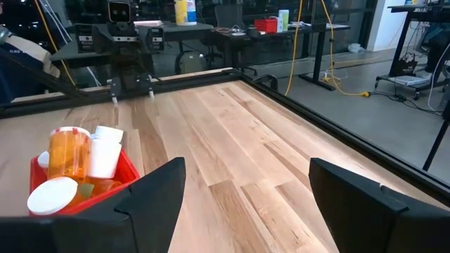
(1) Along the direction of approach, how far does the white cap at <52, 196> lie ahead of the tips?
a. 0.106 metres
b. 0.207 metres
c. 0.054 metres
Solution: a
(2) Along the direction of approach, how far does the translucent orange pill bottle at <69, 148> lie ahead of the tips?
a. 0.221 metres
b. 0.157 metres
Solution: b
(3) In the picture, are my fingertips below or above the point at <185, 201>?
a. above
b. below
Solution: a
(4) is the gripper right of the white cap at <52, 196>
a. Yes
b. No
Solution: a
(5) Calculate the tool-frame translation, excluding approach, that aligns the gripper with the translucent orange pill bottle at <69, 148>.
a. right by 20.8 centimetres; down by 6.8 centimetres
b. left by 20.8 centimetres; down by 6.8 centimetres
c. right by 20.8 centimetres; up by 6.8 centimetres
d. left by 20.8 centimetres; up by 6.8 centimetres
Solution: b
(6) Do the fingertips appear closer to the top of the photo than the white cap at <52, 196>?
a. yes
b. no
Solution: a
